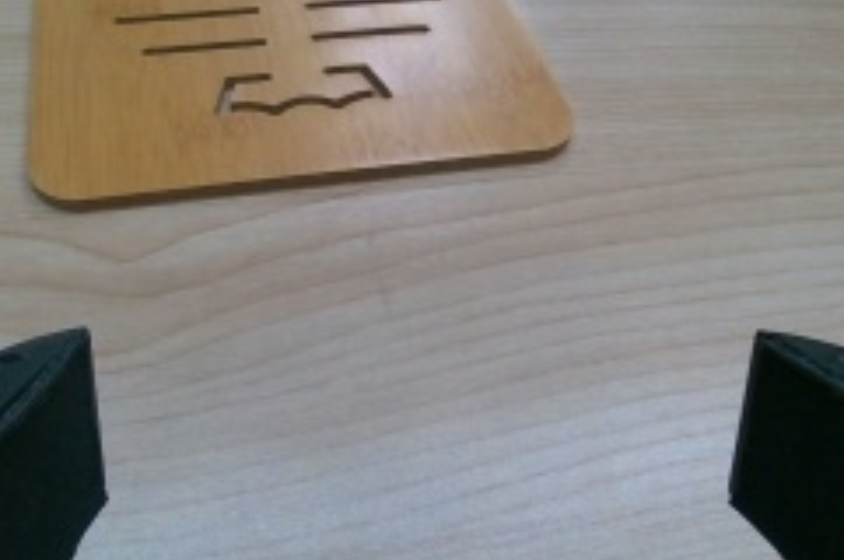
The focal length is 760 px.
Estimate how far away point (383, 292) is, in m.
0.172
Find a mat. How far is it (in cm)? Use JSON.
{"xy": [288, 50], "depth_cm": 21.2}
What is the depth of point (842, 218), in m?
0.193
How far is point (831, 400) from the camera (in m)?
0.079
